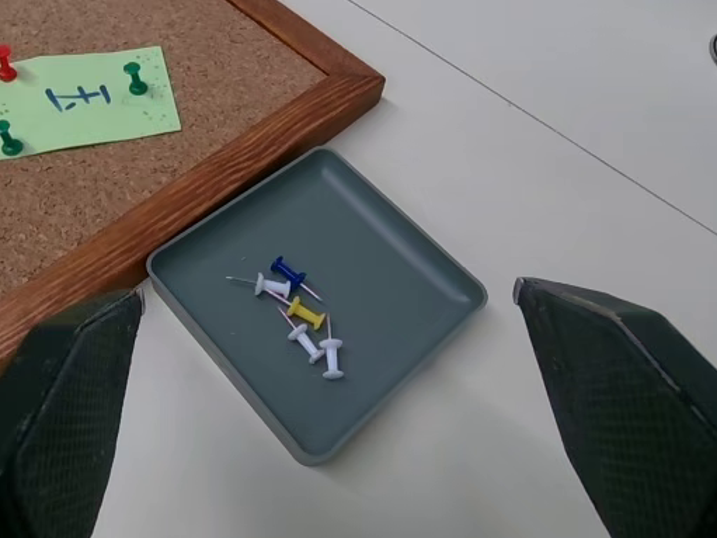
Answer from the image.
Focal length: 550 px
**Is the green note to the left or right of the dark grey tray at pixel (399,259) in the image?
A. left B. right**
A

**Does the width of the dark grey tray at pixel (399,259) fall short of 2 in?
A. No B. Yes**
A

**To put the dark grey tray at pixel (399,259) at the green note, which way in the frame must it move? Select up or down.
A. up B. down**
A

